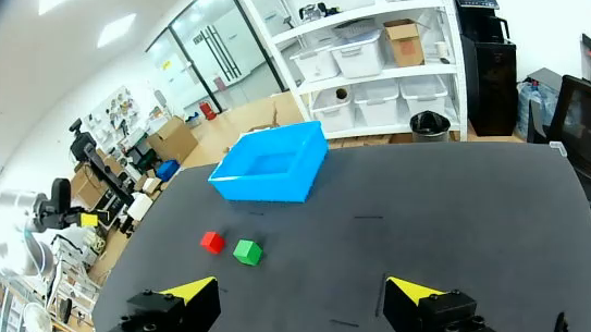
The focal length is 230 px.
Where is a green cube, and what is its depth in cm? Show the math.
Location: (246, 253)
Edges: (235, 246), (261, 258)
Span in the image = √((261 - 235)² + (258 - 246)²) = 29 px
Physical span ≈ 4.6 cm
Depth = focal length × physical span / span in the image = 230 × 4.6 / 29 = 36.5 cm
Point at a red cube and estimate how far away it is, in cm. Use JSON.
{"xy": [212, 242], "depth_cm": 40.1}
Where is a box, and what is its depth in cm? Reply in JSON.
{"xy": [265, 189], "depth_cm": 42.5}
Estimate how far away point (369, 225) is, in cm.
32.7
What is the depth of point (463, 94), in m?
1.044
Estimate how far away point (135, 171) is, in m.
2.781
